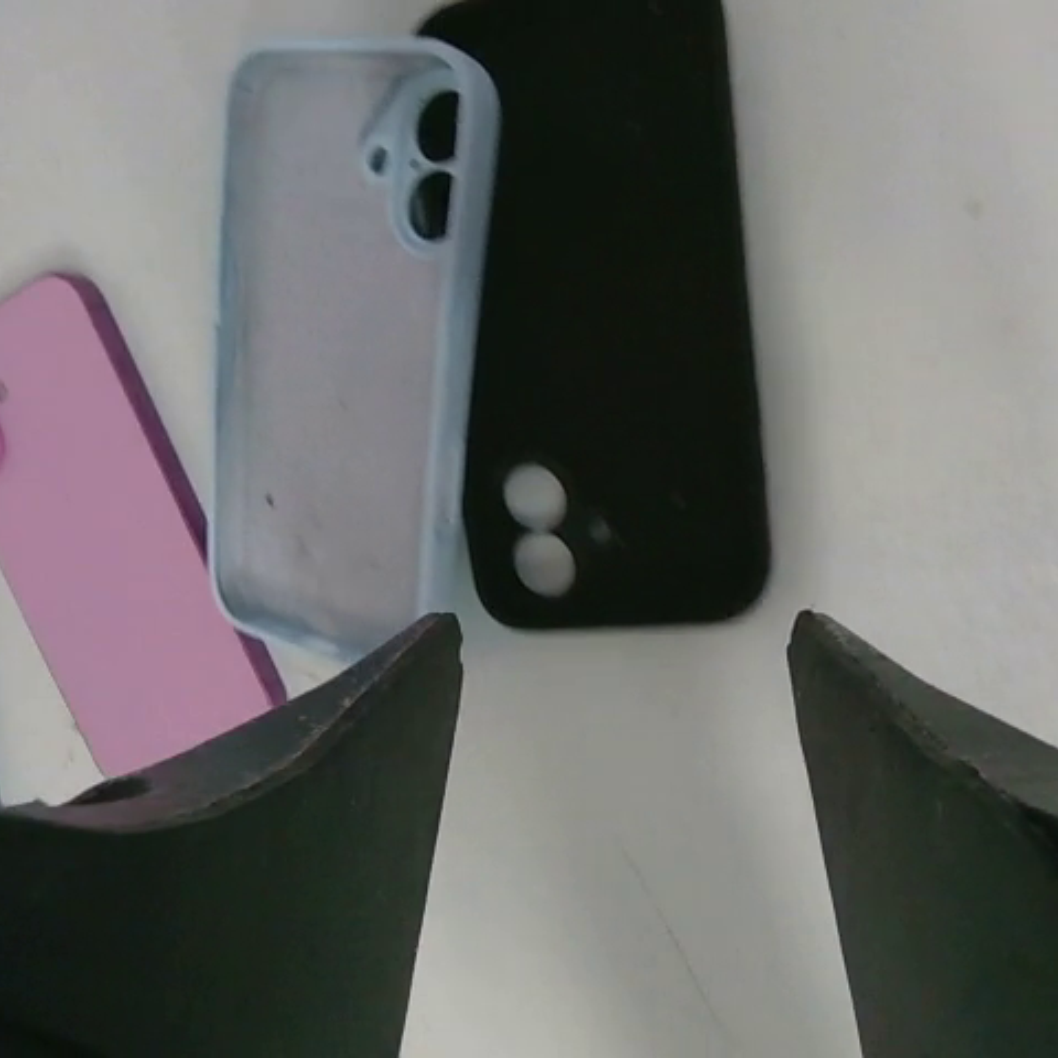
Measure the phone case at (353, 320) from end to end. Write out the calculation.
True span ≈ 15.9 cm
Edges: (339, 655), (366, 45)
Span in the image = sqrt((366 - 339)^2 + (655 - 45)^2) = 611 px
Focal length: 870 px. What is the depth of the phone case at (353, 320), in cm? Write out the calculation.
Depth = focal length * true span / span in the image = 870 * 15.9 / 611 = 22.6 cm
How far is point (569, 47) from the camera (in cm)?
19.3
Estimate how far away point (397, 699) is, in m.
0.11
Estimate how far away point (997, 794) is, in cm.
7.2
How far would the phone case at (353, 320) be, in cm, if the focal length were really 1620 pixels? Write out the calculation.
Depth = focal length * true span / span in the image = 1620 * 15.9 / 611 = 42.2 cm
